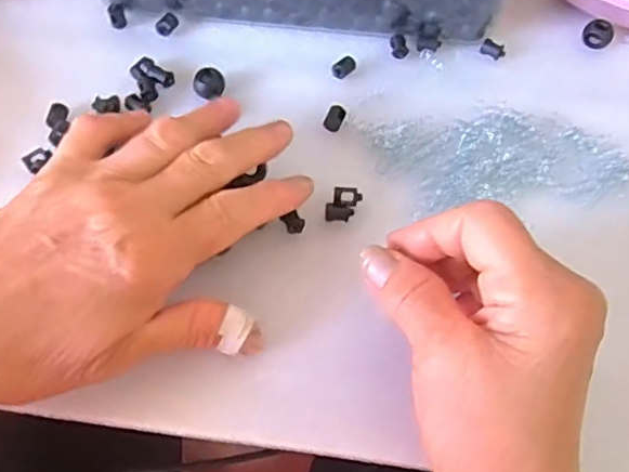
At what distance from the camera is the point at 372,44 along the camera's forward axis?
390 millimetres

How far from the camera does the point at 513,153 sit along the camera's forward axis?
340 mm

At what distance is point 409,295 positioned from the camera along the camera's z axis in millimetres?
239

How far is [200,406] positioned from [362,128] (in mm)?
172

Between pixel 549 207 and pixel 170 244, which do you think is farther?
pixel 549 207

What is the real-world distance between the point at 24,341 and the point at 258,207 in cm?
10.8

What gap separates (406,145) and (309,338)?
0.122m

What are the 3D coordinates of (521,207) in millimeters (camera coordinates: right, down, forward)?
(106, -15, 324)

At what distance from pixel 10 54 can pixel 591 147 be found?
35.0 cm

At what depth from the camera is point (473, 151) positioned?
0.341 meters

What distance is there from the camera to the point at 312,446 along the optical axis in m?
0.271

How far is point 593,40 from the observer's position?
391 mm

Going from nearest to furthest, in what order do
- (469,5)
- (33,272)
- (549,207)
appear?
(33,272), (549,207), (469,5)

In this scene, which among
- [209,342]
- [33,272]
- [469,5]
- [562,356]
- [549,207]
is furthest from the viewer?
[469,5]

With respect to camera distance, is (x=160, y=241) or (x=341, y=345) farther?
(x=341, y=345)

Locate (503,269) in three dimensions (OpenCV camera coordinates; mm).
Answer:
(66, 11, 218)

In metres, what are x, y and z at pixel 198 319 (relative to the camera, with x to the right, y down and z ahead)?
(-0.049, 0.035, 0.266)

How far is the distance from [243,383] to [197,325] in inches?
1.47

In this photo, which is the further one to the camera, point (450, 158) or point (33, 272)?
point (450, 158)

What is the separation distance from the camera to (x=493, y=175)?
33.2cm

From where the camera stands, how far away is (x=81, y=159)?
0.272 meters

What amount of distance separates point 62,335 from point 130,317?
25mm

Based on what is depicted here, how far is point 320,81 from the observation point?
37.3cm
